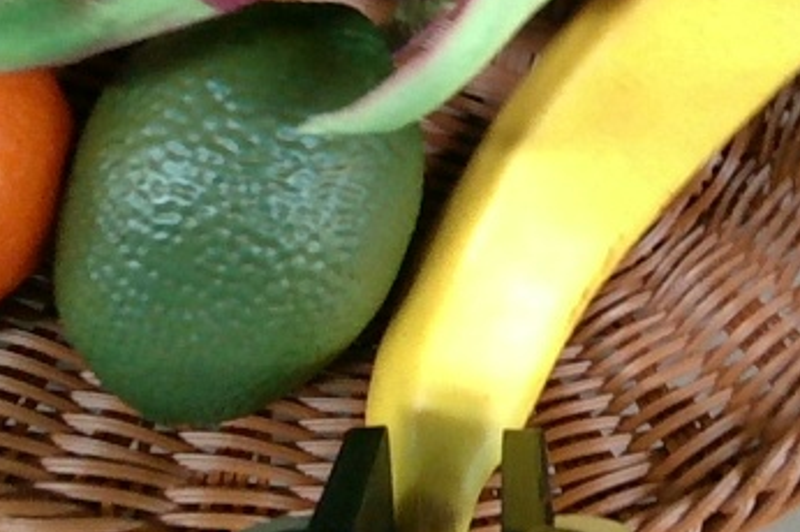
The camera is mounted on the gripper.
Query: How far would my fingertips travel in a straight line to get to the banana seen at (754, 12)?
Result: 9.9 centimetres
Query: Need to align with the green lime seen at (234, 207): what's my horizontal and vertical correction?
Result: left 3.4 centimetres; up 5.3 centimetres
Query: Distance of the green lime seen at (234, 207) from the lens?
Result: 14.7 centimetres
